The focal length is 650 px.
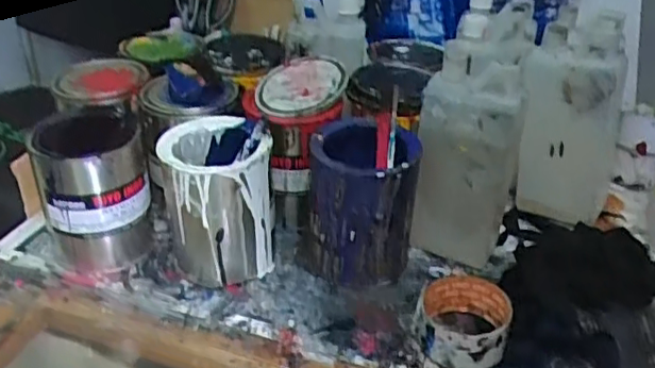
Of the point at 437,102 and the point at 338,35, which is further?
the point at 338,35

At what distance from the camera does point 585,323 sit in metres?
0.63

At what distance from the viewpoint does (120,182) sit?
2.051 feet

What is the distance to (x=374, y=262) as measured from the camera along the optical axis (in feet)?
2.13

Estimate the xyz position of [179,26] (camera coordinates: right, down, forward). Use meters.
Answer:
(-0.191, -0.203, 0.841)

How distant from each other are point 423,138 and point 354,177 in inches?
3.41

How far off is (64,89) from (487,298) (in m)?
0.48

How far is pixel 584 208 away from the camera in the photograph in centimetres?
84.6

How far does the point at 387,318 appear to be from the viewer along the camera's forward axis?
62.4 cm

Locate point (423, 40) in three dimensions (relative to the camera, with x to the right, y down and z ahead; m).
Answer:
(0.120, -0.178, 0.813)

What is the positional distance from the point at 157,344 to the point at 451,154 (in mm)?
328

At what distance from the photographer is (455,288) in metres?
0.62

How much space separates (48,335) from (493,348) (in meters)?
0.44

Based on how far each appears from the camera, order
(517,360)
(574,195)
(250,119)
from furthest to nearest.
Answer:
(574,195), (250,119), (517,360)

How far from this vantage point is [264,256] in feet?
2.15

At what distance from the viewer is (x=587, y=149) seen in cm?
75.2

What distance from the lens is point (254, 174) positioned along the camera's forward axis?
1.976 ft

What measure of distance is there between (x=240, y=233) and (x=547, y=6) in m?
0.47

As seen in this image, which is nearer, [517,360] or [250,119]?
[517,360]

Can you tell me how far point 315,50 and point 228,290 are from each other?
0.28 m

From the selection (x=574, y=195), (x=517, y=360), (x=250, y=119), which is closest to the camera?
(x=517, y=360)

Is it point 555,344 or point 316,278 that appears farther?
point 316,278

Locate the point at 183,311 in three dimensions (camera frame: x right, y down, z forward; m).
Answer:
(-0.139, 0.122, 0.629)
